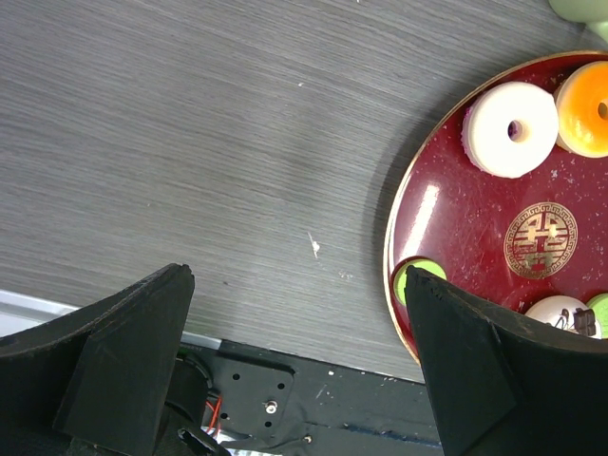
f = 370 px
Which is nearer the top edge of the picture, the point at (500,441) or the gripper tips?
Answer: The gripper tips.
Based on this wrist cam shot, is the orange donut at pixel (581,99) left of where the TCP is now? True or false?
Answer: False.
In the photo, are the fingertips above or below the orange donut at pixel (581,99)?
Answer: Below.
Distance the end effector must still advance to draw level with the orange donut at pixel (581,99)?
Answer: 164 mm.
